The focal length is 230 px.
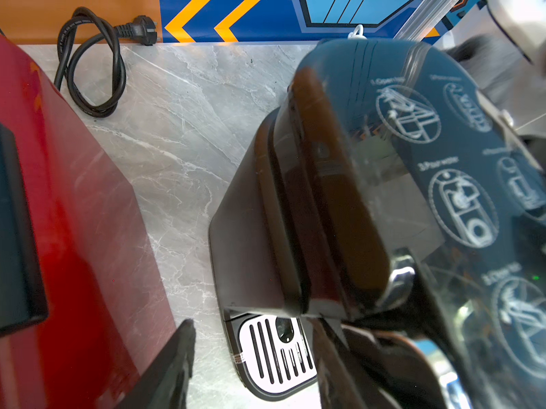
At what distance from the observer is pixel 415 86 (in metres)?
0.092

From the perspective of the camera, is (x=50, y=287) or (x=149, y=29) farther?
(x=149, y=29)

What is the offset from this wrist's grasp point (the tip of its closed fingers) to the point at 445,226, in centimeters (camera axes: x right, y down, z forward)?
(5.7, -4.3, -2.5)

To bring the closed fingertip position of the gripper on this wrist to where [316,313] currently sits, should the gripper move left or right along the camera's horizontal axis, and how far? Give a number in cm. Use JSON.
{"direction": "right", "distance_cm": 2.4}

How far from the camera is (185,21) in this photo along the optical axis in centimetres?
36.0

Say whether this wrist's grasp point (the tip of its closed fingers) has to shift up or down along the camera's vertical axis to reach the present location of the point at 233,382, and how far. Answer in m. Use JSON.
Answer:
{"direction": "down", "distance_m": 0.127}

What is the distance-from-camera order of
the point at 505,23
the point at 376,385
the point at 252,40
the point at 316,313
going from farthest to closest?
the point at 252,40
the point at 505,23
the point at 316,313
the point at 376,385

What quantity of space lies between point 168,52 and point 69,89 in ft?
0.495

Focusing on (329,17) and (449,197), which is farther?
(329,17)

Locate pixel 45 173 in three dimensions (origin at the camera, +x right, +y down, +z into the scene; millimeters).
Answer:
(-103, -13, 96)

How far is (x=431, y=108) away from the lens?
0.089 metres

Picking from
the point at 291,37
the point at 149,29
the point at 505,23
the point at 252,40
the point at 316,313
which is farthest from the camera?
the point at 291,37

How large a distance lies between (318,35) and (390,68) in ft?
1.673

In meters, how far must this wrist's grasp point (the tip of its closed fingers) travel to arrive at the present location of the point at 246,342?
0.182

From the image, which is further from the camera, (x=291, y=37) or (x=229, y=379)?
(x=291, y=37)

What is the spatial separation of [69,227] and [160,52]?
0.344 metres

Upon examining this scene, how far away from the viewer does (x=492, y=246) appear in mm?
71

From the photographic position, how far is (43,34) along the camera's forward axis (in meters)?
0.288

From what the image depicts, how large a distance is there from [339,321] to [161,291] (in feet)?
0.730

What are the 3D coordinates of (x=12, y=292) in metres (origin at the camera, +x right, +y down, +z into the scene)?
(-0.081, 0.026, 0.065)

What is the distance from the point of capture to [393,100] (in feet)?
0.288

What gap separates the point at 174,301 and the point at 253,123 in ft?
0.846

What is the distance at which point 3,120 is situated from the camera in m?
0.086

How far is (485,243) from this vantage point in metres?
0.071

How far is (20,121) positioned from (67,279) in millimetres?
69

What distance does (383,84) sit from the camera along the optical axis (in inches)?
3.54

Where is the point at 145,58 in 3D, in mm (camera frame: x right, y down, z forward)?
(-193, -206, 328)
